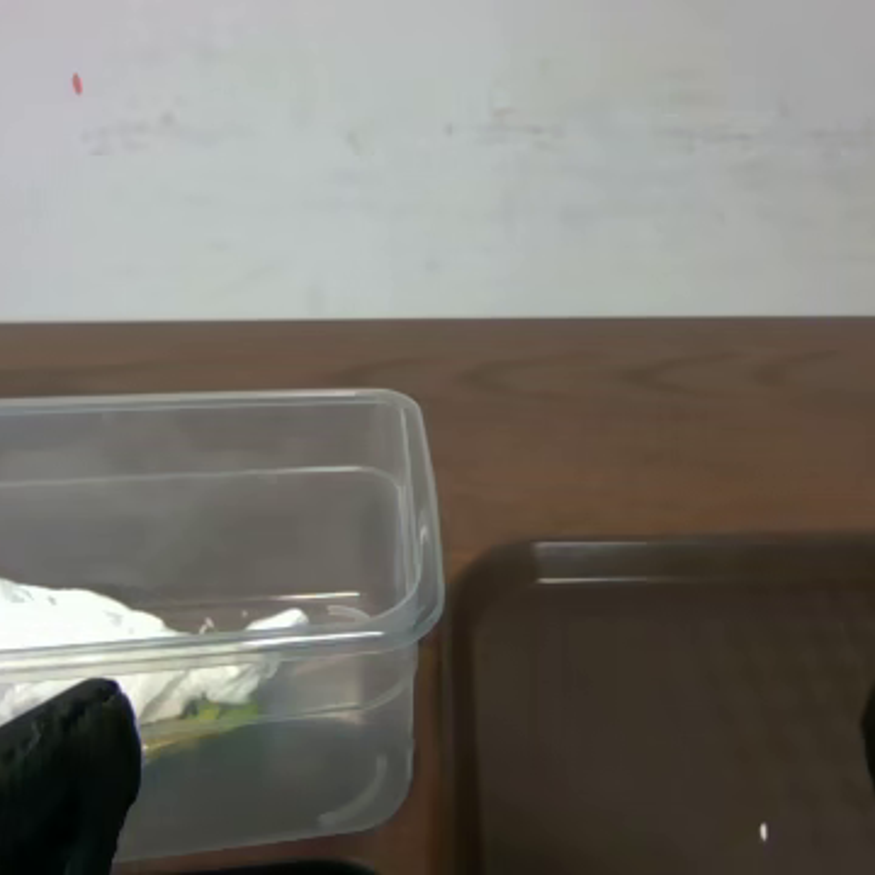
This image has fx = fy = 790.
### Tell me the sideways distance I'd have to cover to line up with the brown tray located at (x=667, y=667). Roughly is fine. Reply in plain English.
The left-right offset of the brown tray with respect to the end effector is 0.07 m right.

